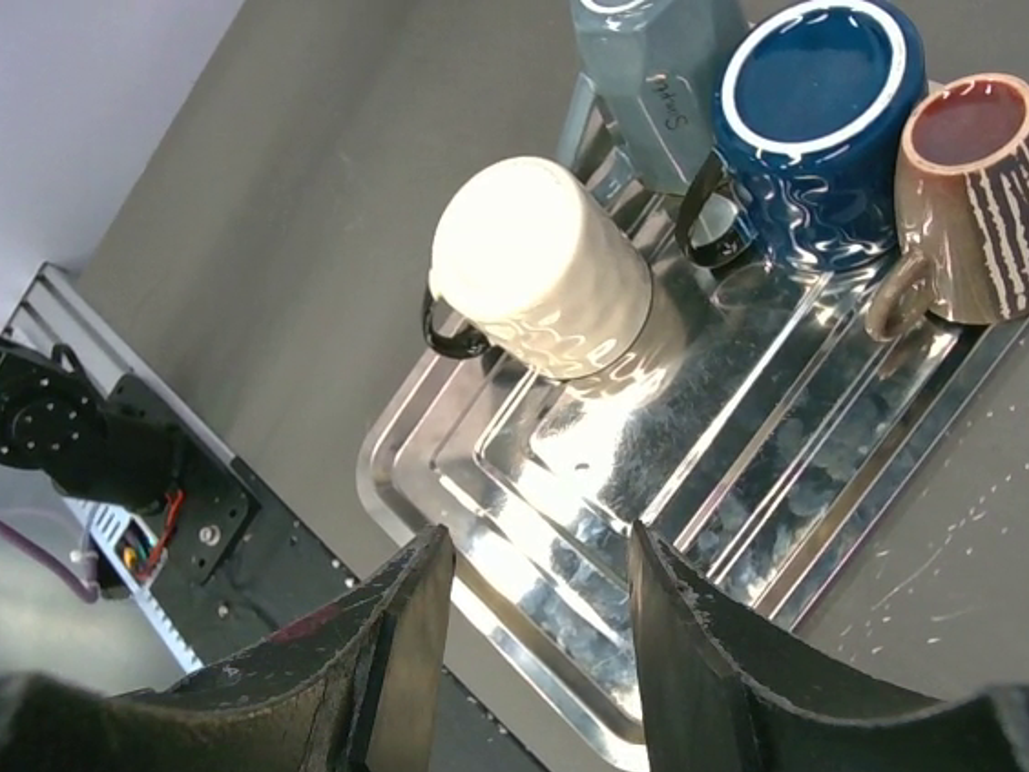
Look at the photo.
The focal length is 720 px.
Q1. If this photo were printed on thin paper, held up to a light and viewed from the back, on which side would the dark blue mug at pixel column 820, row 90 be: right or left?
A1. left

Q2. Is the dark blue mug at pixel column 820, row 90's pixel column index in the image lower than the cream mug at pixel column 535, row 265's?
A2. no

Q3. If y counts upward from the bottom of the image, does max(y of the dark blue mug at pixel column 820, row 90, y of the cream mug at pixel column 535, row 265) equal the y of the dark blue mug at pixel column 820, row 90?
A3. yes

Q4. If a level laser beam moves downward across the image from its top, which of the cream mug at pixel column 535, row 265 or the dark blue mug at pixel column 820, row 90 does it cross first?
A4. the dark blue mug

